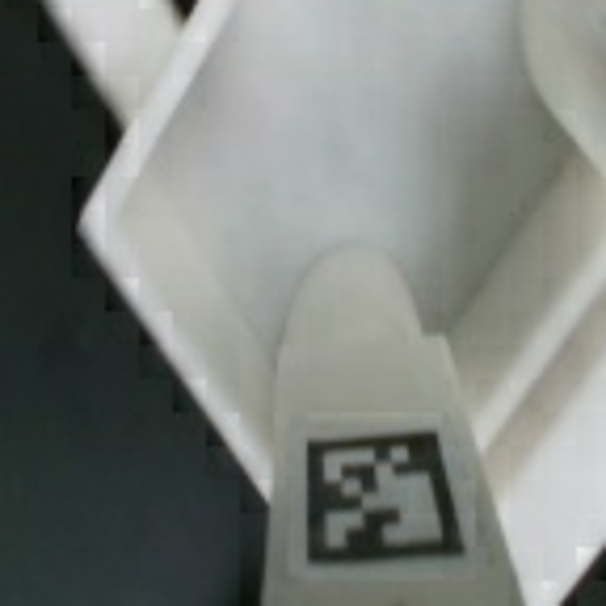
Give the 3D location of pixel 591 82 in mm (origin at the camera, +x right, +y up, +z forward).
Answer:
(45, 20, 103)

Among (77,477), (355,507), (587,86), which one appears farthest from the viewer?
(77,477)

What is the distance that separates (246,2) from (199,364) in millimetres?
43

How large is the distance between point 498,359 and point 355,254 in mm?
34

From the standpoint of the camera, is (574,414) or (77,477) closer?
(574,414)

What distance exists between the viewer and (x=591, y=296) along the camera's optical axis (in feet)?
0.402

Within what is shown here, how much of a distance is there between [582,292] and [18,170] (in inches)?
4.55

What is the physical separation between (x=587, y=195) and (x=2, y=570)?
14.3cm

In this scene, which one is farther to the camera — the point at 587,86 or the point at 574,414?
the point at 574,414

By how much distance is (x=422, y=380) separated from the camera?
0.308 ft

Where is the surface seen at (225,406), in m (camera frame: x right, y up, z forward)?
(-0.015, -0.011, 0.126)

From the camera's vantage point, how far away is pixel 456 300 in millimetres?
150

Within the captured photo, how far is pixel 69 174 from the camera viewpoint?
5.74 inches

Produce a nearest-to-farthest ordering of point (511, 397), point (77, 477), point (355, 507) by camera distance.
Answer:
point (355, 507)
point (511, 397)
point (77, 477)

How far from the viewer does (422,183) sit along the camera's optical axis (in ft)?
0.474

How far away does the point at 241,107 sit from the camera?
141mm

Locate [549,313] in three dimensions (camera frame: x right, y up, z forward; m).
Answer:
(0.047, -0.001, 0.125)

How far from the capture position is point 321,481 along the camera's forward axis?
0.269ft

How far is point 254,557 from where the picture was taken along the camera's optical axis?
0.547 feet

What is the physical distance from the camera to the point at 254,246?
147 mm

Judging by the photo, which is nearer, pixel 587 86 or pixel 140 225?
pixel 587 86

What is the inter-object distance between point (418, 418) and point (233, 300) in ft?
0.225
